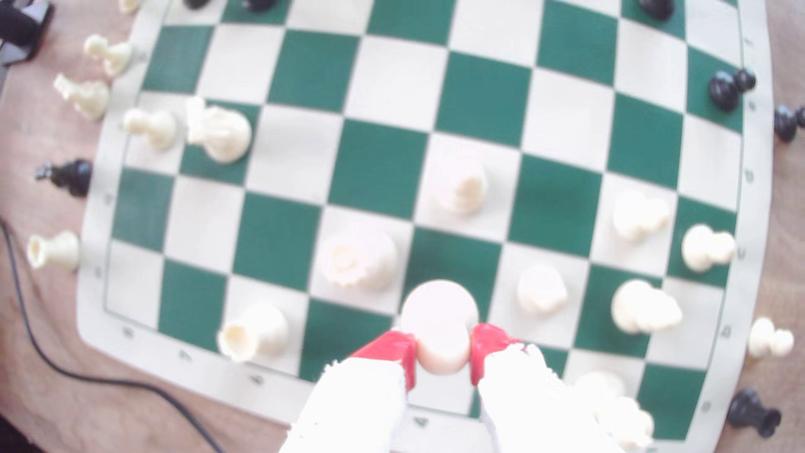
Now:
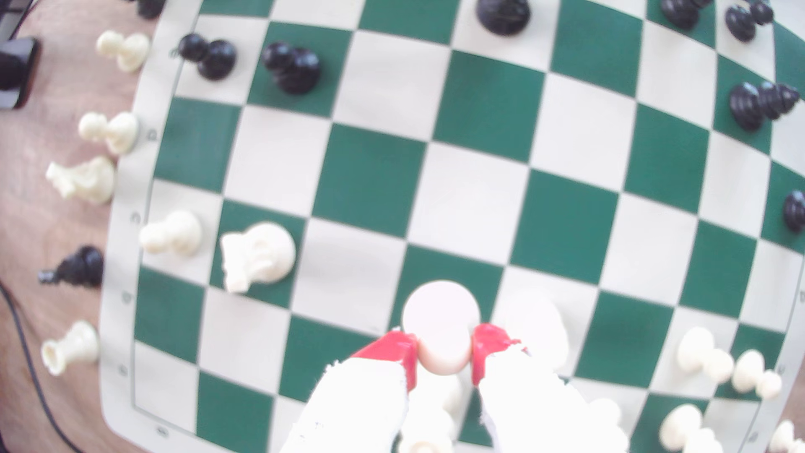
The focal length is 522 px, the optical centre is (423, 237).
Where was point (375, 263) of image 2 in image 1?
[319, 138]
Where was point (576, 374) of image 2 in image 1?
[509, 238]
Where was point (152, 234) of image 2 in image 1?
[134, 115]
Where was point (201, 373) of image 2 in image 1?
[166, 260]
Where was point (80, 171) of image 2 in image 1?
[82, 86]
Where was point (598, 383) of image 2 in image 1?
[534, 248]
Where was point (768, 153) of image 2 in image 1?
[688, 42]
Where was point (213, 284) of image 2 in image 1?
[182, 173]
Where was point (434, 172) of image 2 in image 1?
[369, 60]
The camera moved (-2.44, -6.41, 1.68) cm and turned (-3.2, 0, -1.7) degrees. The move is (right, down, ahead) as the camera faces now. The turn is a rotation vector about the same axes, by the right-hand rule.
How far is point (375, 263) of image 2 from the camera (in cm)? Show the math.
In image 1: (319, 138)
Lens distortion: small
With the camera's turn undone = (319, 138) rotated by (3.2, 0, 1.7) degrees = (321, 104)
Shift in y = 104 − 263 = -159 px
Pixels from centre = 104 − 237 = -133 px
Depth = (focal length × move down − pixels from centre × move ahead) ÷ shift = (522 × (-6.41) − (-133) × 1.68) ÷ (-159) = (-3346.02 − (-223.44)) ÷ (-159) = -3122.58 ÷ (-159) = 19.6 cm
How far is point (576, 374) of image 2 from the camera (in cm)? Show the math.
In image 1: (509, 238)
Lens distortion: too large to triangulate
Estimated depth ≈ 19.1 cm
